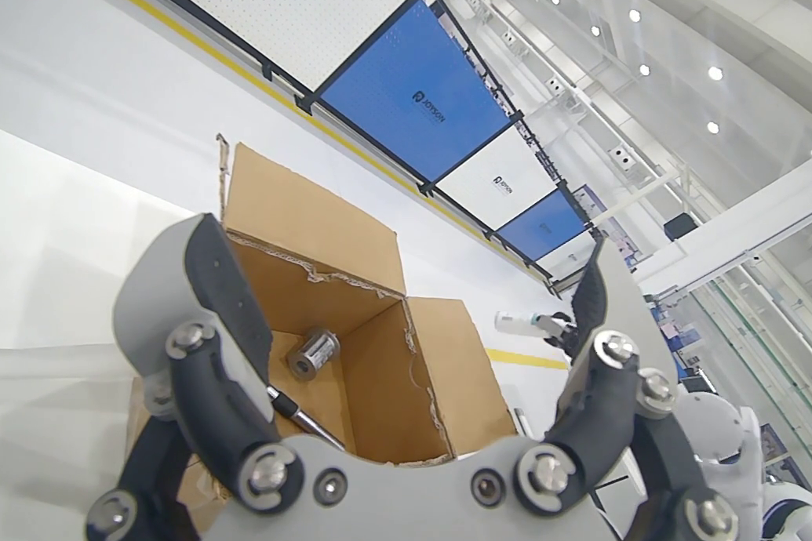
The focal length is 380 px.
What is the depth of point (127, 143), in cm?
124.1
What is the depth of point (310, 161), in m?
2.224
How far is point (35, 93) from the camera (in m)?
1.062
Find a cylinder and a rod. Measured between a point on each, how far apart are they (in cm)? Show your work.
Cylinder: at (311, 354), depth ≈ 51.6 cm
Rod: at (298, 416), depth ≈ 47.9 cm
Offset in the image plane ≈ 7.1 cm
Depth offset = 51.6 − 47.9 = 3.7 cm
Total distance = √(offset in the image plane² + depth offset²) = √(7.1² + 3.7²) = 8.0 cm
